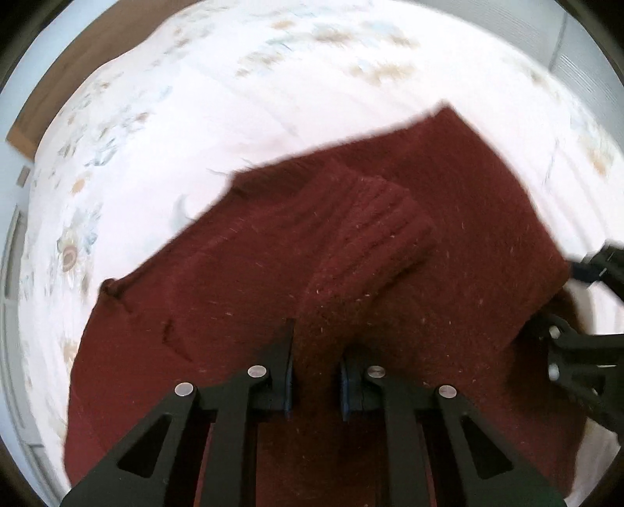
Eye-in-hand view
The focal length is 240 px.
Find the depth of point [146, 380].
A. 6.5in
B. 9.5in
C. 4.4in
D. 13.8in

C.

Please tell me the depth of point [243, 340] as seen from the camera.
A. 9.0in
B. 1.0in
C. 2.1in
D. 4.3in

D.

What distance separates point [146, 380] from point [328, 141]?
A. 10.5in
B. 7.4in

B.

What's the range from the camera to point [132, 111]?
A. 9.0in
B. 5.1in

A.

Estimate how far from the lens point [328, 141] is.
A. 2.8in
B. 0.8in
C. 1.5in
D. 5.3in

D.

